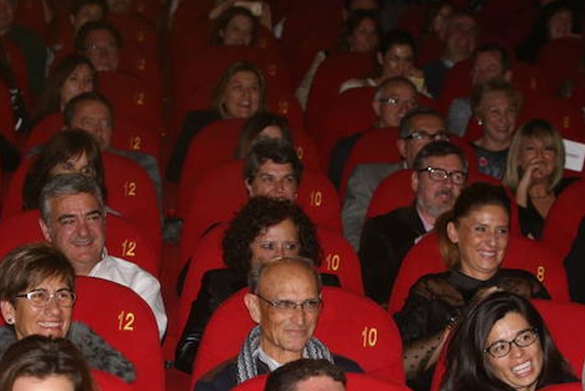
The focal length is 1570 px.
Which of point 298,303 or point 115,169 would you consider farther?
point 115,169

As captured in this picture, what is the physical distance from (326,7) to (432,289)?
569cm

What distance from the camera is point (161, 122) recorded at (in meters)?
8.72

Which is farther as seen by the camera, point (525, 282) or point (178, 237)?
point (178, 237)

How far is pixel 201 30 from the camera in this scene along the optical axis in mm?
9859

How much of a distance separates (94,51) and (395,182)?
2.61 metres

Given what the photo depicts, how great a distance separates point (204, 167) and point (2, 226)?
1760 millimetres

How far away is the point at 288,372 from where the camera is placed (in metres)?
3.89

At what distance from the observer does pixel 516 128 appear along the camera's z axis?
25.3 feet

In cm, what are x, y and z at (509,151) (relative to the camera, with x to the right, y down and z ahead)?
(95, -19, 688)

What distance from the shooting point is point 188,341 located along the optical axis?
5150 mm

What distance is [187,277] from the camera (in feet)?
18.4

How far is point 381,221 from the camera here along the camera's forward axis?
6134 millimetres

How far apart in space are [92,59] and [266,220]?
11.1 ft

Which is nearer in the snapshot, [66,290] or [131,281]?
[66,290]

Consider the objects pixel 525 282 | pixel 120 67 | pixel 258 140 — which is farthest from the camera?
pixel 120 67

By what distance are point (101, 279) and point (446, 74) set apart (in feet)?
14.7

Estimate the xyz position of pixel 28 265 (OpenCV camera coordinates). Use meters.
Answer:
(-0.75, 0.20, 4.50)

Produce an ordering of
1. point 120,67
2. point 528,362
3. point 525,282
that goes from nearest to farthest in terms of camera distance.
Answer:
point 528,362 → point 525,282 → point 120,67

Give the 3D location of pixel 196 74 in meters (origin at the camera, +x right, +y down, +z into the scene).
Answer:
(-0.54, -0.68, 8.81)

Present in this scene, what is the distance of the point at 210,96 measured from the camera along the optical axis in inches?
332

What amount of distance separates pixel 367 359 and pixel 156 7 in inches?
262

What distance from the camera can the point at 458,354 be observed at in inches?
176
